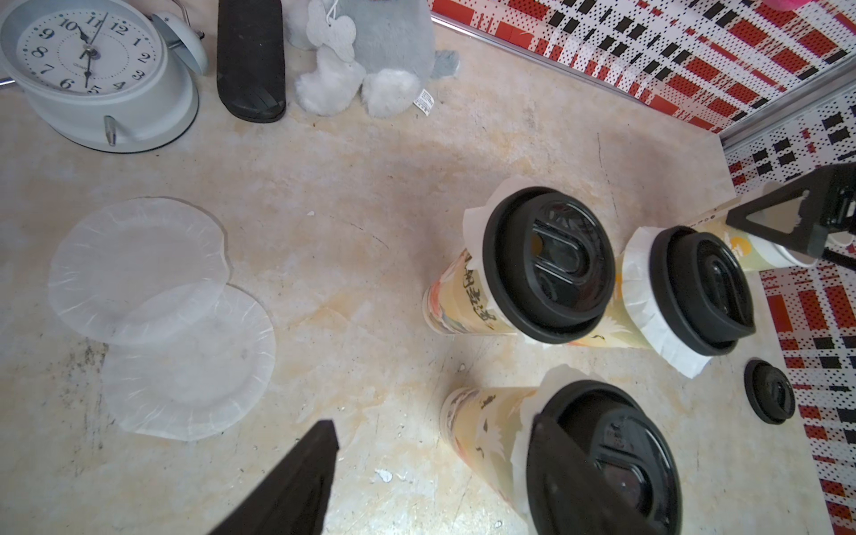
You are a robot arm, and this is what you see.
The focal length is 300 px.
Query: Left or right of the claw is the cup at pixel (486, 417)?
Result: Right
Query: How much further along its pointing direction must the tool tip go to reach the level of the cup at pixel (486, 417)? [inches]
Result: ~3.3 inches
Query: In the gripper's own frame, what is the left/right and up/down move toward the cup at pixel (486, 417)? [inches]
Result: Right by 1.5 inches and down by 4.0 inches
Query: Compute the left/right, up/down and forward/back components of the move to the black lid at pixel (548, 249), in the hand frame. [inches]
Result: Right by 2.6 inches, up by 0.7 inches and forward by 3.7 inches
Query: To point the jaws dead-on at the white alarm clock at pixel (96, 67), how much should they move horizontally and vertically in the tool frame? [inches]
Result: Left by 10.7 inches and up by 4.4 inches
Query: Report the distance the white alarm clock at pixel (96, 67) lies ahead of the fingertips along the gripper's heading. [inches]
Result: ~8.8 inches
